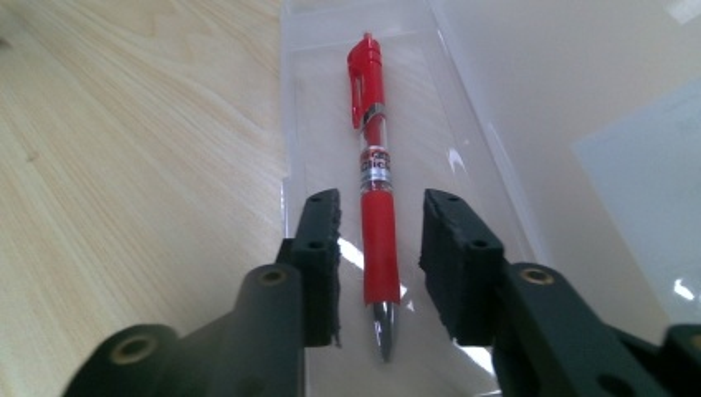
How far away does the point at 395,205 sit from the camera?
0.137m

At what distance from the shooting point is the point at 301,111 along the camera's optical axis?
0.549ft

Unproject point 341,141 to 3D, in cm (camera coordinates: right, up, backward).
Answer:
(-0.3, 2.5, -15.6)

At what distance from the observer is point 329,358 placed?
0.111m

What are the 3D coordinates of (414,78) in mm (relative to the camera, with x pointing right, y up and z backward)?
(31, 58, -172)

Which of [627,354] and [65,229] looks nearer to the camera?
[627,354]

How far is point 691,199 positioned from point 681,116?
0.073ft

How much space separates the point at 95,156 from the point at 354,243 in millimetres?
129

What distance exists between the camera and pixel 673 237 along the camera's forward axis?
0.327 feet

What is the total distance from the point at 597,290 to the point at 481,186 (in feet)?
0.166

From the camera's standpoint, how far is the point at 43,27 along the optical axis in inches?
8.93

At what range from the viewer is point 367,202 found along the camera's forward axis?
0.120 metres

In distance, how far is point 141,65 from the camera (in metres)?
0.198

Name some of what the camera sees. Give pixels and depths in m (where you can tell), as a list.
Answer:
- red pen (376, 166): 0.125 m
- open clear plastic case (314, 81)

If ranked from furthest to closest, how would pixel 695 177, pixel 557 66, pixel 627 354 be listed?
1. pixel 557 66
2. pixel 695 177
3. pixel 627 354

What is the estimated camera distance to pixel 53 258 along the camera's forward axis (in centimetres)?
13.7

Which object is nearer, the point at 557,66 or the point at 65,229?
the point at 65,229

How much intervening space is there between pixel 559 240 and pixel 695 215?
36 mm
